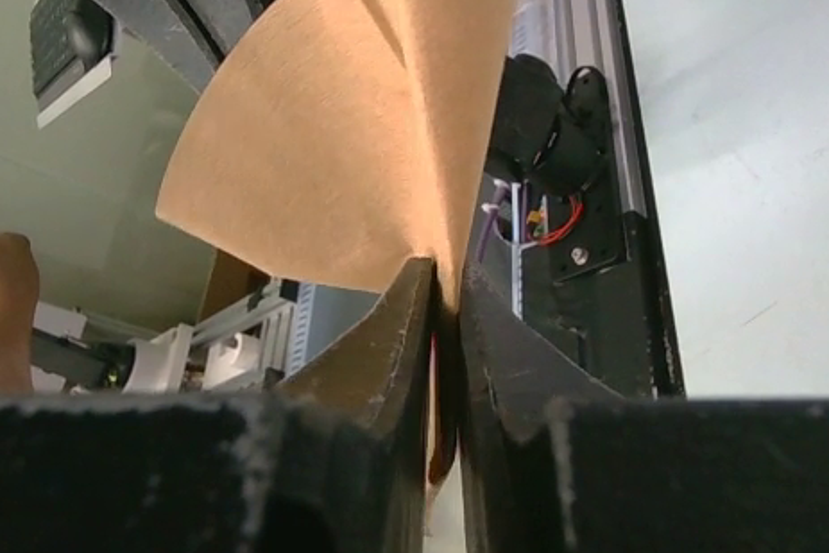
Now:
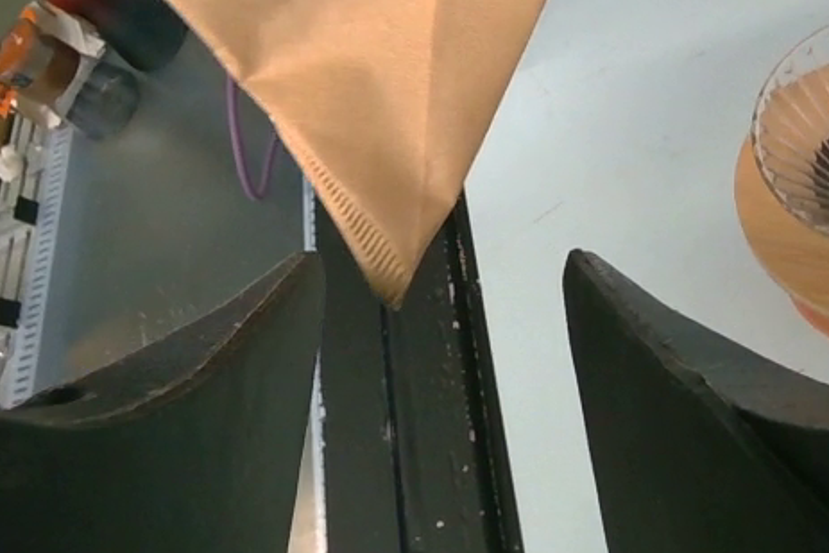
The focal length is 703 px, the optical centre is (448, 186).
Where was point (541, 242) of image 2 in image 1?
[752, 347]
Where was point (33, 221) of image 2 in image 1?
[294, 298]
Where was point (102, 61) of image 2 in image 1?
hidden
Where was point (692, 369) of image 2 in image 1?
on the gripper
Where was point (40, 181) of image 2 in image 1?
hidden
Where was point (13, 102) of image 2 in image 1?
hidden
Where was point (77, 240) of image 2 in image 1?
[327, 318]
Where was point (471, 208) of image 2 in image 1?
[676, 305]
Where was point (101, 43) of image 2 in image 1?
hidden
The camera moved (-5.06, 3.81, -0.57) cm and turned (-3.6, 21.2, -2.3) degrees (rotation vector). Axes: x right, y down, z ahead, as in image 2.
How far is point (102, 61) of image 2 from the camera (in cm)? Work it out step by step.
Same point in image 1: hidden, so can't triangulate
Depth by eye ≈ 82.9 cm
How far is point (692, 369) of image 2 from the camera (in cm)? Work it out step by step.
Same point in image 1: it moves with the camera, so can't triangulate
Depth by eye ≈ 8.4 cm
